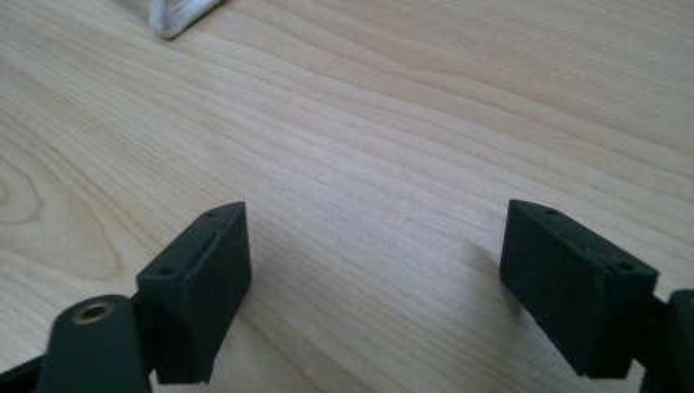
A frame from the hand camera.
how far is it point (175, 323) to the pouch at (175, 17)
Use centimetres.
14.8
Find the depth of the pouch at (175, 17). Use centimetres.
15.6
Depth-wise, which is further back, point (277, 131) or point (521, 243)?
point (277, 131)
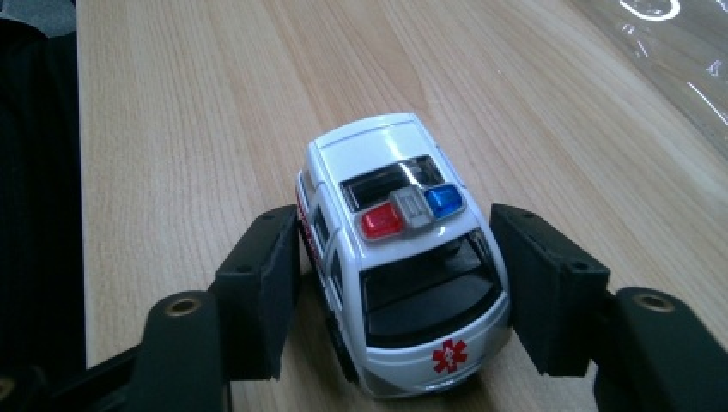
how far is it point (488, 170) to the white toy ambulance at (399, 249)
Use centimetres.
6.3
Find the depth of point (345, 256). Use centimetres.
8.1
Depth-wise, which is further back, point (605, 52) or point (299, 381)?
point (605, 52)
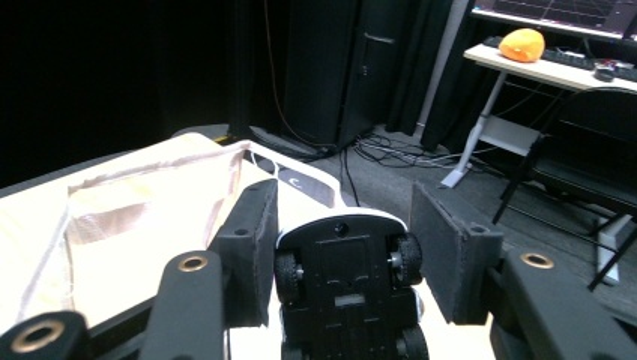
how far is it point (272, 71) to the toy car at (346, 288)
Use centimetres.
154.7
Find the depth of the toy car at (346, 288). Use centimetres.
9.0
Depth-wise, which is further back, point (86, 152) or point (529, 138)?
point (529, 138)
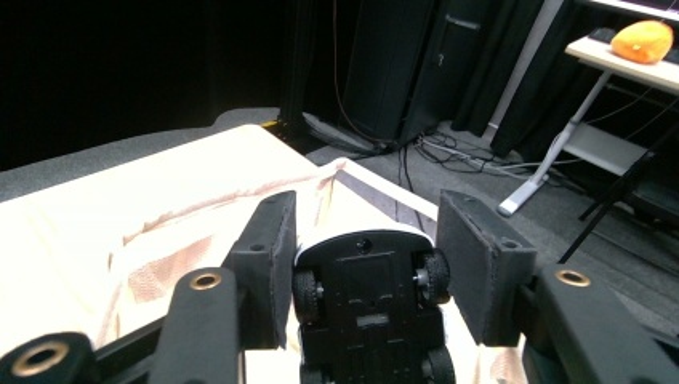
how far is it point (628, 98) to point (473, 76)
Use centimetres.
68.6
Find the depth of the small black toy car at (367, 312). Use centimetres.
9.1
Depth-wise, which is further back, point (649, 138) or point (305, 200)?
point (649, 138)
